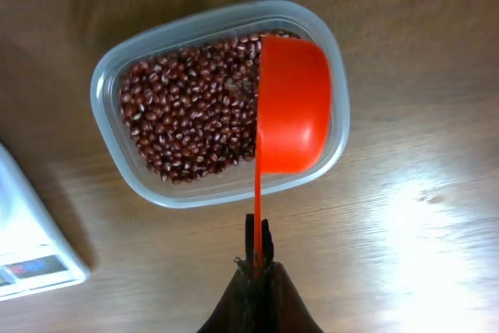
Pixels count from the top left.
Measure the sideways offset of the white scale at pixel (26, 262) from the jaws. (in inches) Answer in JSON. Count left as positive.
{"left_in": 10.0}
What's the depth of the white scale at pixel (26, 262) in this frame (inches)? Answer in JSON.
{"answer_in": 12.4}
